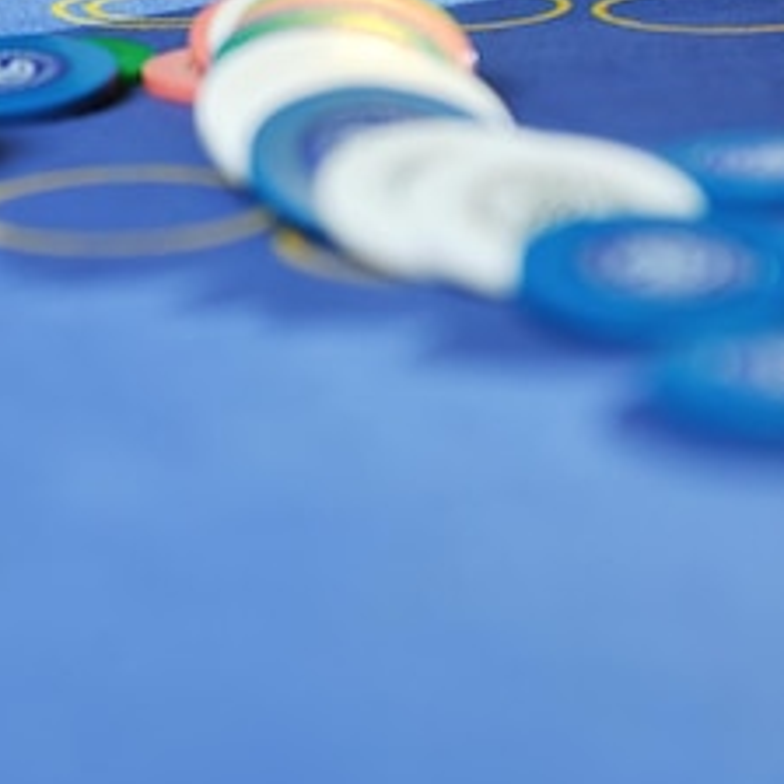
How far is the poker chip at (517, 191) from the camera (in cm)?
62.1
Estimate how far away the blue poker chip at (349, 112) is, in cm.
64.9
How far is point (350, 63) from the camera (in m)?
0.674
